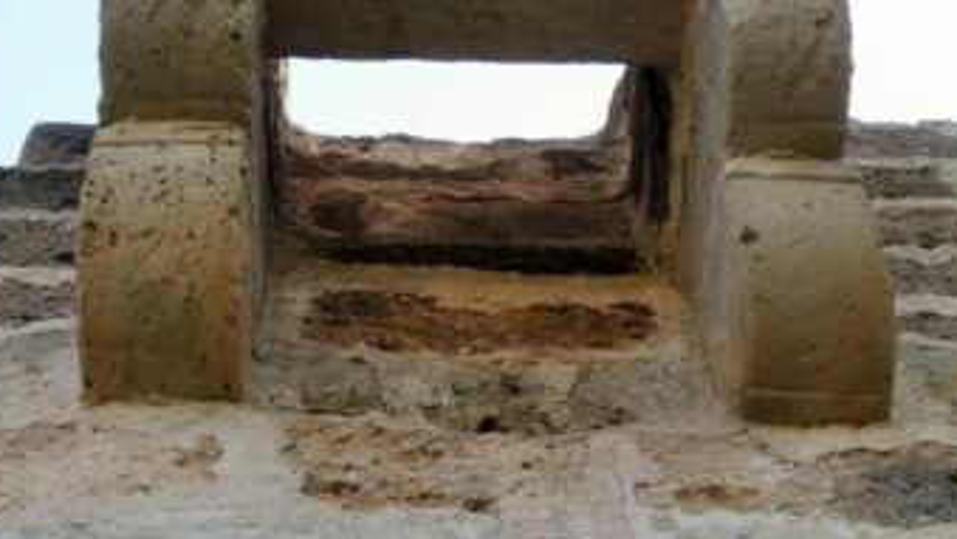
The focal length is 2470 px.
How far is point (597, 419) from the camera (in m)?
2.73
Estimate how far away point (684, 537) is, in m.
2.48
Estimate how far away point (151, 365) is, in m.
2.67
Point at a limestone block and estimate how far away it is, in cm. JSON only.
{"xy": [167, 263], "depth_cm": 263.8}
